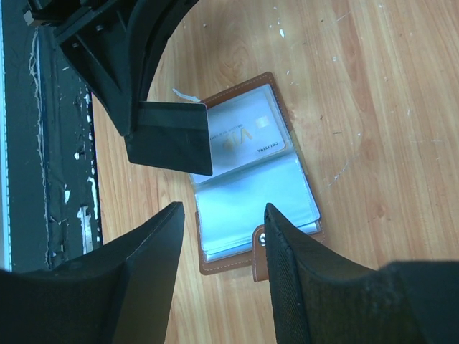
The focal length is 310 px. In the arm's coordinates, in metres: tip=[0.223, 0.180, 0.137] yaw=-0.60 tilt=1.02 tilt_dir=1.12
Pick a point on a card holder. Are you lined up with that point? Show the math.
Card holder: pixel (239, 261)
Going straight down, the gripper lands at: (262, 211)
Gap right in the picture ≈ -0.014 m
Gap up in the picture ≈ -0.038 m
Picture right, in the arm's axes = (cos(yaw), sin(yaw)) = (cos(-0.60), sin(-0.60)) = (0.825, -0.565)
Picture up, in the arm's axes = (-sin(yaw), cos(yaw)) = (0.565, 0.825)
Move = gap right * picture right + gap up * picture up = -0.014 * (0.825, -0.565) + (-0.038) * (0.565, 0.825) = (-0.033, -0.023) m
New position = tip + move = (0.223, 0.180) + (-0.033, -0.023) = (0.190, 0.157) m
Length of the move = sqrt((-0.033)^2 + (-0.023)^2) = 0.040 m
Lined up (within 0.02 m)? 0.040 >= 0.02, so no
